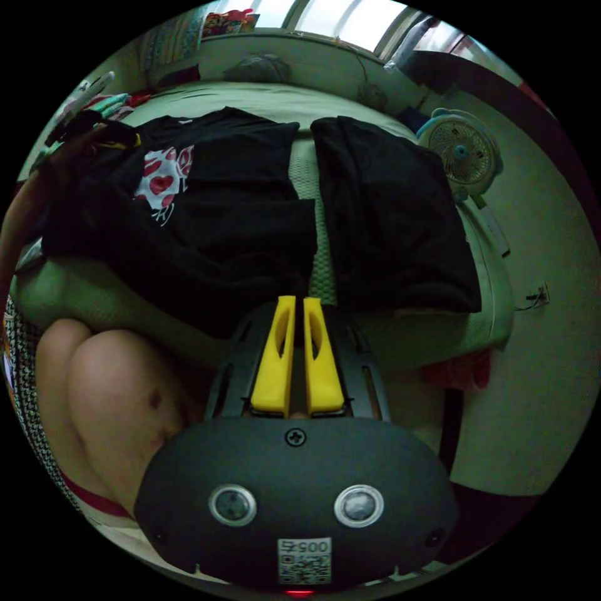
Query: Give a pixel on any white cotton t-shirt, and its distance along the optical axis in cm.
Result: I can't see the white cotton t-shirt here.
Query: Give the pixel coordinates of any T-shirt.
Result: x=238, y=207
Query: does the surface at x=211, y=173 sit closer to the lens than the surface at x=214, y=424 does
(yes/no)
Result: no
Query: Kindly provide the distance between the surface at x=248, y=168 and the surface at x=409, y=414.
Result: Somewhere around 108.6 cm.
